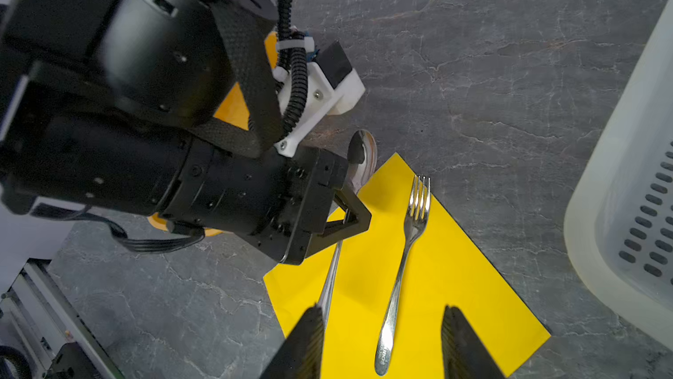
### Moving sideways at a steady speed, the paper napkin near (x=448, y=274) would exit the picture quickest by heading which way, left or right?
right

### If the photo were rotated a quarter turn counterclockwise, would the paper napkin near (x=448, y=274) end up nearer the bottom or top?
top

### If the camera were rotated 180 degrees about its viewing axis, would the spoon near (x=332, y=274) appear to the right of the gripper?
yes

